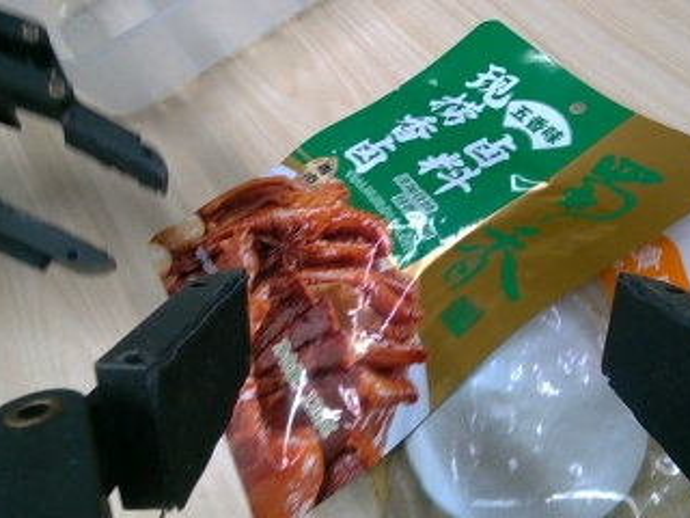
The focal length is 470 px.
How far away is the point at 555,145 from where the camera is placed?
8.47 inches

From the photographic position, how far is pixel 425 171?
221 millimetres

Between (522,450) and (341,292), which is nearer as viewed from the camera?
(522,450)

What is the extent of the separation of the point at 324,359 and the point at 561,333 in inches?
3.55

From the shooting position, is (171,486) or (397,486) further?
(397,486)

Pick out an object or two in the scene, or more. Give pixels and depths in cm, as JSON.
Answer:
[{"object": "packet", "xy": [443, 182], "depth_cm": 21.5}]

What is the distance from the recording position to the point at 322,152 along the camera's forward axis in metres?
0.250

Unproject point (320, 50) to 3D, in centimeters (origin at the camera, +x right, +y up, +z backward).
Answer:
(-1.5, 12.9, -29.1)

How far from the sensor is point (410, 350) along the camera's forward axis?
0.589 feet

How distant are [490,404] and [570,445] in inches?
1.09

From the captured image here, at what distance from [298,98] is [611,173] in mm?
175

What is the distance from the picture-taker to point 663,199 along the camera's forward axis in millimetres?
173

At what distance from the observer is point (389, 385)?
0.176 m

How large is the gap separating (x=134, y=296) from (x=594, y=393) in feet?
0.692

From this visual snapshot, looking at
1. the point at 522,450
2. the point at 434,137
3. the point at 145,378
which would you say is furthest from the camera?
the point at 434,137

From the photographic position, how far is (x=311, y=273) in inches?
8.18

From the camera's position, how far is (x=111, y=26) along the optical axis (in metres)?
0.335

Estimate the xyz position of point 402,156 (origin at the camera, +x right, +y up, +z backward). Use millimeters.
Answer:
(29, 50, -230)
